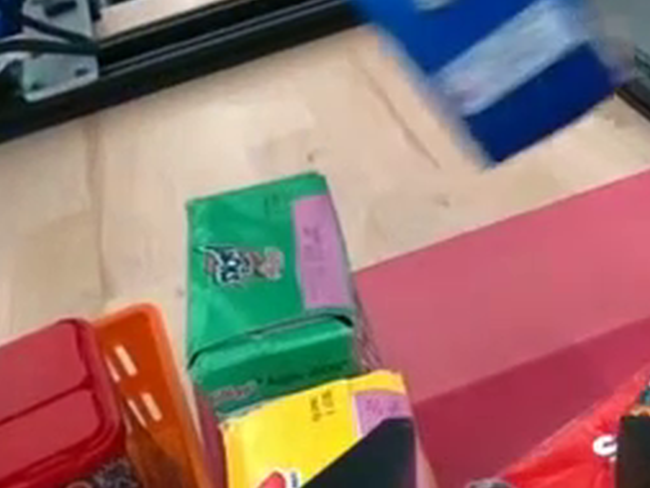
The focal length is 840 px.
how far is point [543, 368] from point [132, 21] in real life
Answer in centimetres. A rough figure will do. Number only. 48
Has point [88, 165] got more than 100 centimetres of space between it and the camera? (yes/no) No.
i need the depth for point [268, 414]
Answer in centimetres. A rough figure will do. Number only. 17
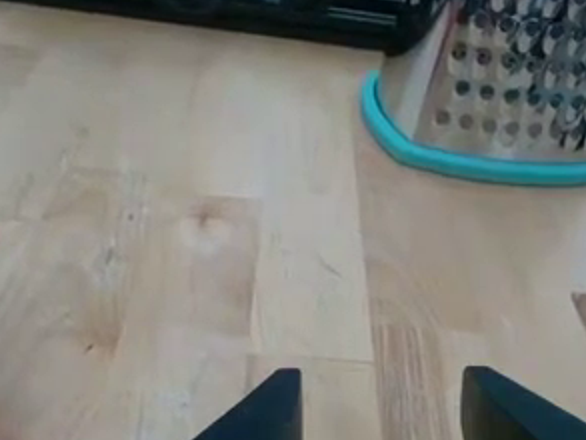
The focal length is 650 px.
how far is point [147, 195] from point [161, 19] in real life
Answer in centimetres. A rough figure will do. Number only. 21
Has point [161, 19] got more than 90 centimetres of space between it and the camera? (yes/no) No.
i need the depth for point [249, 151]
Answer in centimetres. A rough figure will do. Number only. 35
